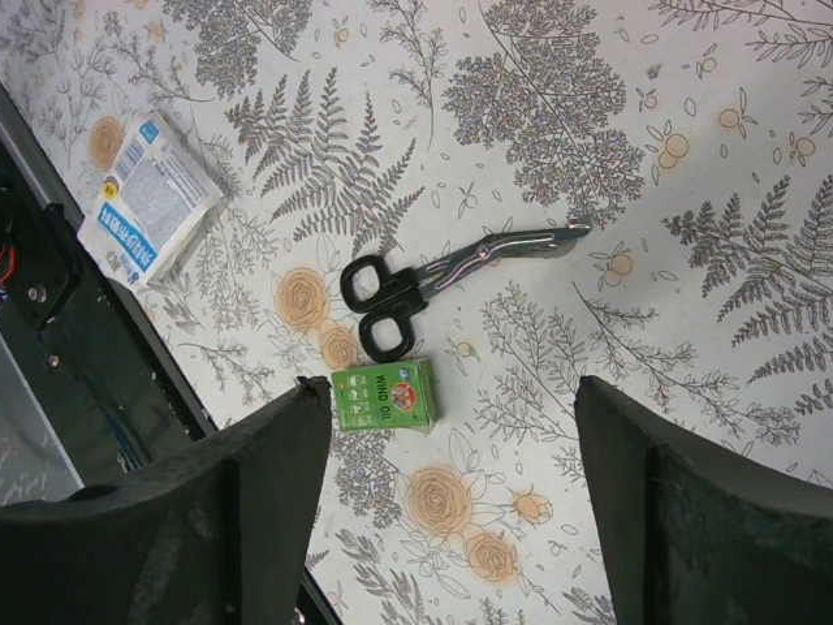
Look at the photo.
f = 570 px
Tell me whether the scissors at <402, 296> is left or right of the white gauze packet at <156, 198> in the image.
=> Right.
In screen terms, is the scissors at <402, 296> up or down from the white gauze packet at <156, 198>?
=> Down.
